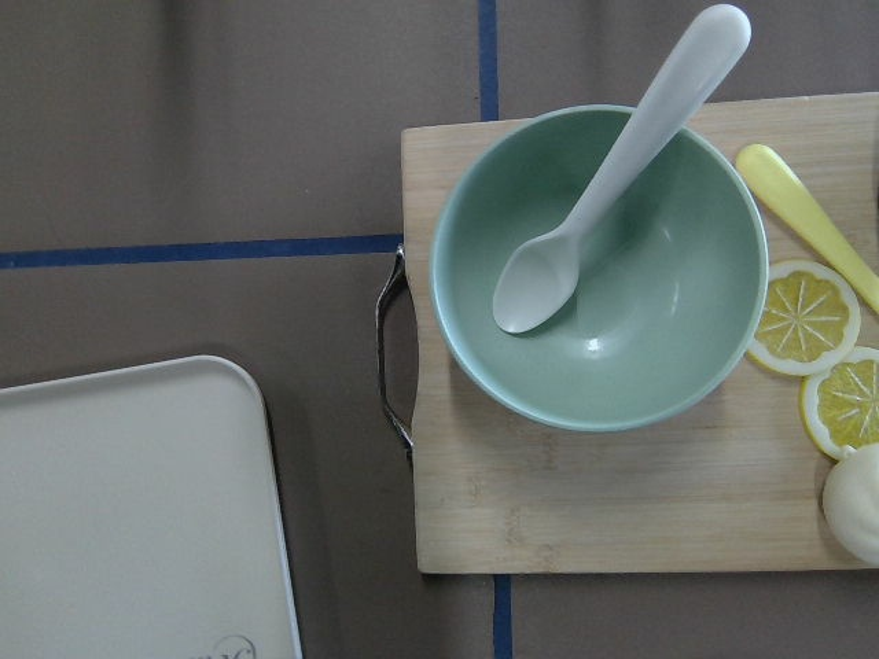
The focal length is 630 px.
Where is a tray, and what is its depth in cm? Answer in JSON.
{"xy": [142, 538], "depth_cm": 36.2}
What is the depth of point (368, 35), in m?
0.364
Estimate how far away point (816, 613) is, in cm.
32.5
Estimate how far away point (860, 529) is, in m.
0.289
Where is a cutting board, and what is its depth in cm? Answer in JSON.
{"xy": [706, 490], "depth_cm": 32.0}
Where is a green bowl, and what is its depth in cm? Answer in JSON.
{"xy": [657, 323], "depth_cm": 29.3}
